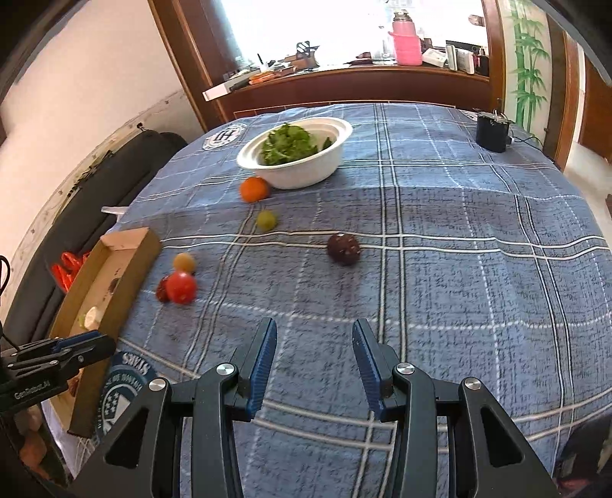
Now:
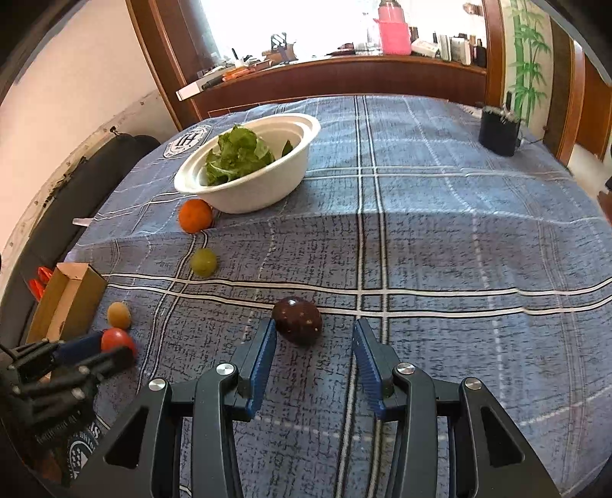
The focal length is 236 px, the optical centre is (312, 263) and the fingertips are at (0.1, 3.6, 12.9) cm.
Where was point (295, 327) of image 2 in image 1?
[344, 250]
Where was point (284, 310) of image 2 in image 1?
[337, 238]
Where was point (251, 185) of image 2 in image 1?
[302, 168]
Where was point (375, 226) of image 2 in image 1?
[393, 196]
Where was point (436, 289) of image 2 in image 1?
[436, 235]
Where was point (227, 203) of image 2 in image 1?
[281, 180]
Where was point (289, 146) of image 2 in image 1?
[329, 141]
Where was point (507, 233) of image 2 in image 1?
[489, 202]
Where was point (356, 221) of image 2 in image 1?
[380, 193]
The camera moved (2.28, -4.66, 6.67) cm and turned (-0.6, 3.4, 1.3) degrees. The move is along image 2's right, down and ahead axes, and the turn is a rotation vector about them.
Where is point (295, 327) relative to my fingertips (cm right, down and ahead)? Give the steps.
Match in image 1: (344, 250)
Lens distortion: small
Without the rotation = (344, 250) rotated by (0.6, -3.4, -1.3) degrees = (330, 247)
Disparity in y = 247 - 327 = -80 px
Pixels from centre = 247 - 263 = -16 px
Depth = (focal length * move down - pixels from centre * move ahead) / disparity = (236 * (-4.66) - (-16) * 6.67) / (-80) = (-1099.76 - (-106.72)) / (-80) = -993.04 / (-80) = 12.4 cm
Right of the camera = (x - centre x) * depth / focal length = (295 - 312) * 12.4 / 236 = -0.9 cm
Down from the camera = (y - centre y) * depth / focal length = (327 - 263) * 12.4 / 236 = 3.4 cm
Offset = (right, down, depth) - fingertips = (-0.9, 3.4, 12.4) - (0.1, 3.6, 12.9) = (-1.0, -0.2, -0.5) cm
Is that point where the fingertips would close? yes
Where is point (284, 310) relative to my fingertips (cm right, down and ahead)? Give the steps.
Match in image 1: (337, 238)
Lens distortion: small
Without the rotation = (337, 238) rotated by (0.6, -3.4, -1.3) degrees = (322, 235)
Disparity in y = 235 - 310 = -75 px
Pixels from centre = 235 - 263 = -28 px
Depth = (focal length * move down - pixels from centre * move ahead) / disparity = (236 * (-4.66) - (-28) * 6.67) / (-75) = (-1099.76 - (-186.76)) / (-75) = -913 / (-75) = 12.2 cm
Right of the camera = (x - centre x) * depth / focal length = (284 - 312) * 12.2 / 236 = -1.4 cm
Down from the camera = (y - centre y) * depth / focal length = (310 - 263) * 12.2 / 236 = 2.4 cm
Offset = (right, down, depth) - fingertips = (-1.4, 2.4, 12.2) - (0.1, 3.6, 12.9) = (-1.5, -1.2, -0.7) cm
Is that point where the fingertips would close? maybe
